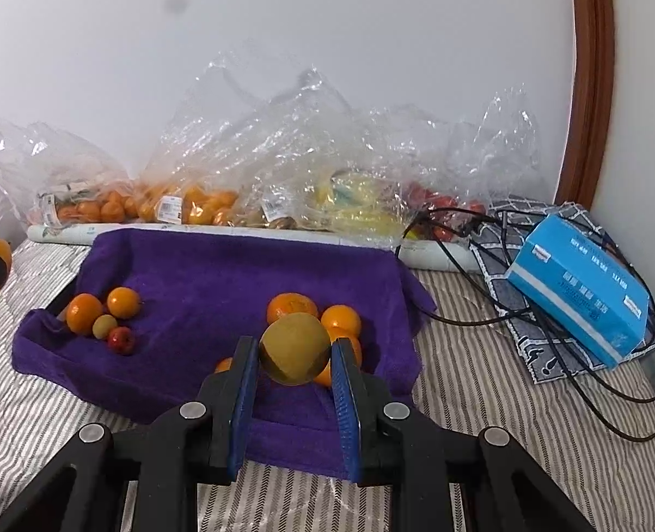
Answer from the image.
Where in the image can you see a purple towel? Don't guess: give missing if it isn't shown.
x=207, y=283
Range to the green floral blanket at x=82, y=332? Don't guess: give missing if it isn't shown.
missing
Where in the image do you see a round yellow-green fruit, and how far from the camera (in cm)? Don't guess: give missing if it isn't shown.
x=295, y=349, 11.5 cm
